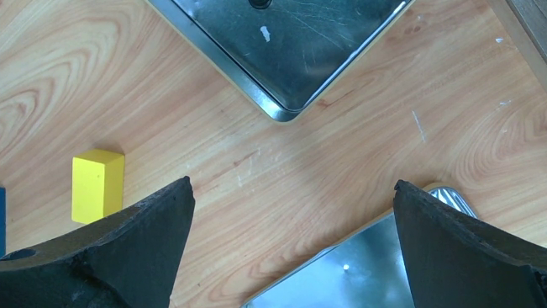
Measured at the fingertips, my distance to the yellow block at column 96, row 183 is 17.4 cm.
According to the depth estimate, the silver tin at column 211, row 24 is 23.9 cm from the camera.
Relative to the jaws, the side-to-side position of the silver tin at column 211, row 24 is 5.5 cm to the left.
